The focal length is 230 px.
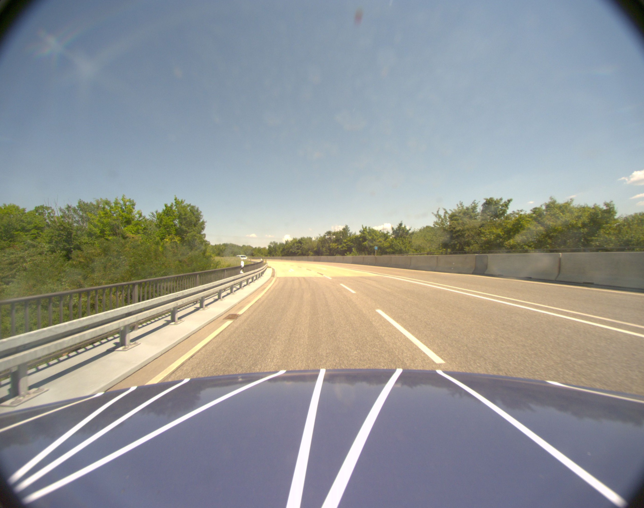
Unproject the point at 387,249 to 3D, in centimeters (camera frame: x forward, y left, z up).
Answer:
(4314, -1221, 129)

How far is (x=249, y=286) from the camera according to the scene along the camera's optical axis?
12061 mm

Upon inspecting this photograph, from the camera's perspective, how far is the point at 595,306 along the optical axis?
5.98 metres

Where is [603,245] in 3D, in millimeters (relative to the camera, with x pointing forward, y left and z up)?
(12390, -15347, 612)

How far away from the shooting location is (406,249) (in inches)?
1384

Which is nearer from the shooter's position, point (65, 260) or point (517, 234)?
point (517, 234)

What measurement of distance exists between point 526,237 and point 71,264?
45303mm

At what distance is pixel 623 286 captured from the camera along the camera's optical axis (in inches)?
282

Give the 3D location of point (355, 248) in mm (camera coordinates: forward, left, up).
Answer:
(48828, -6964, 1707)

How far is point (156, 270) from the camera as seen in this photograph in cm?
2227

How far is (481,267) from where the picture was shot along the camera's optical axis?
1301 centimetres

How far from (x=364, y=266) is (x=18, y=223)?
55152 millimetres

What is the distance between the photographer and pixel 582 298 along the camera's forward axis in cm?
689

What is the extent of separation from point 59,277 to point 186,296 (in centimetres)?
3203

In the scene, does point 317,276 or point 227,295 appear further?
point 317,276

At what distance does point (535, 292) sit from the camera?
27.2 feet

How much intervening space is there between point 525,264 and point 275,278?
14987mm

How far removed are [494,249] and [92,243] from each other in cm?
4507

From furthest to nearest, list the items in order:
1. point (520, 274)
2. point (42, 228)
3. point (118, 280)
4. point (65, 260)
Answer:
point (42, 228), point (65, 260), point (118, 280), point (520, 274)

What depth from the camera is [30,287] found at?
22483 millimetres

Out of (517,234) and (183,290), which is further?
(517,234)

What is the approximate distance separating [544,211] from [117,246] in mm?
43499

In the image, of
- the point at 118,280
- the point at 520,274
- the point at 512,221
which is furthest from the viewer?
the point at 118,280
